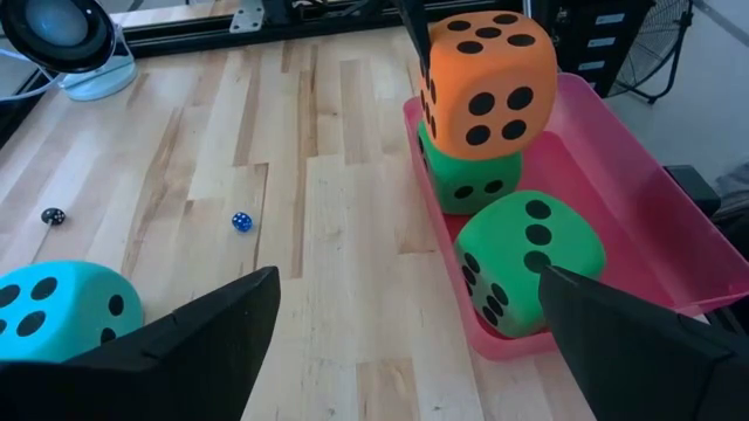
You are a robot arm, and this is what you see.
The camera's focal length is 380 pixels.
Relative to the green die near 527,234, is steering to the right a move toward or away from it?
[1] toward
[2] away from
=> 1
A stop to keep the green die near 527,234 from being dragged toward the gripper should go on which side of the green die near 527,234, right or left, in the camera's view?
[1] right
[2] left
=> 2
